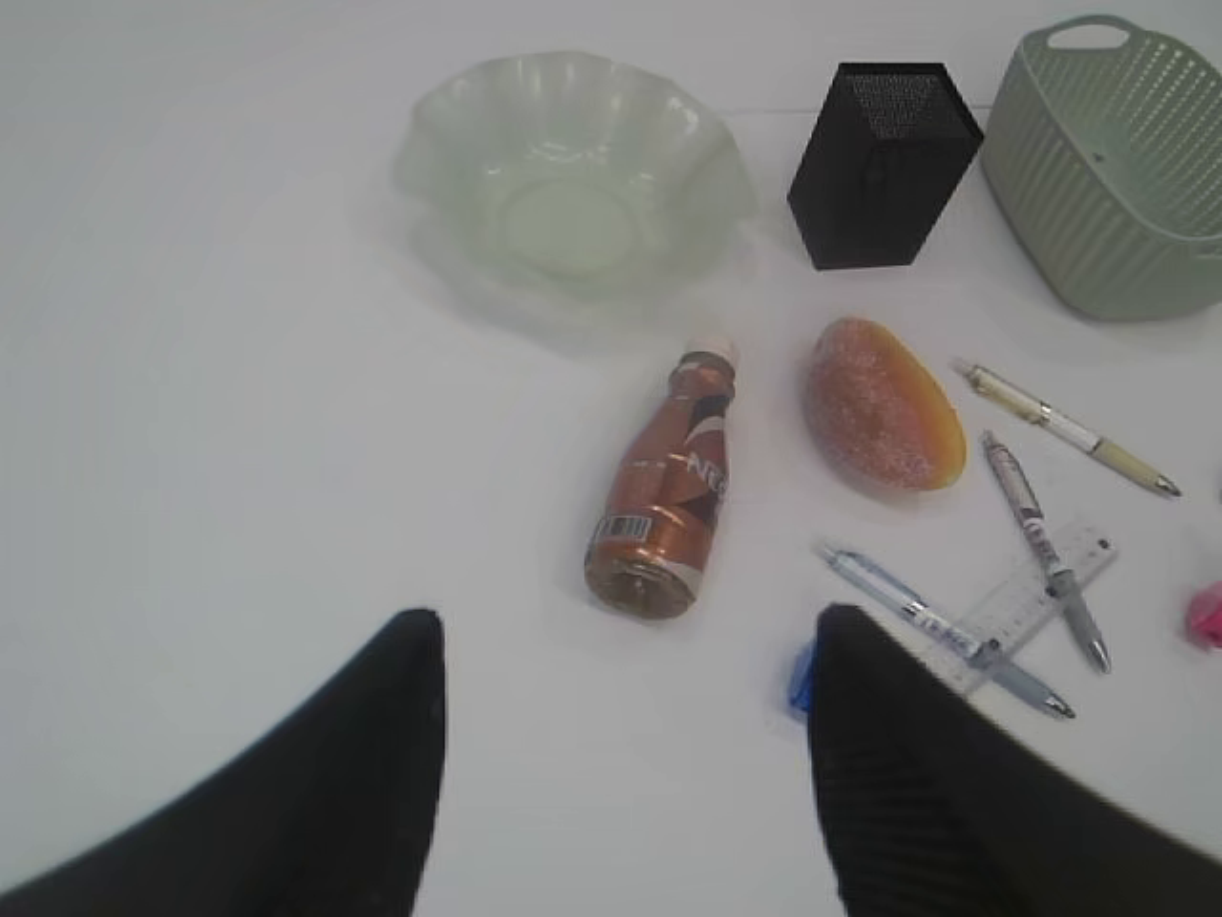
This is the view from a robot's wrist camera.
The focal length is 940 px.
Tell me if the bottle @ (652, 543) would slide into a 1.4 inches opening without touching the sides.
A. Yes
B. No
B
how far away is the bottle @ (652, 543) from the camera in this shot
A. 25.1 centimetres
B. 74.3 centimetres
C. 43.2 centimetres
C
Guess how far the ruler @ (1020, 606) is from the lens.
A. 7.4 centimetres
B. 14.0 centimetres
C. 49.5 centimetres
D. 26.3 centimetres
C
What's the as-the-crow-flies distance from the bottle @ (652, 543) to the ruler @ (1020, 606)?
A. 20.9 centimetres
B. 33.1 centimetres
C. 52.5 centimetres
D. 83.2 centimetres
A
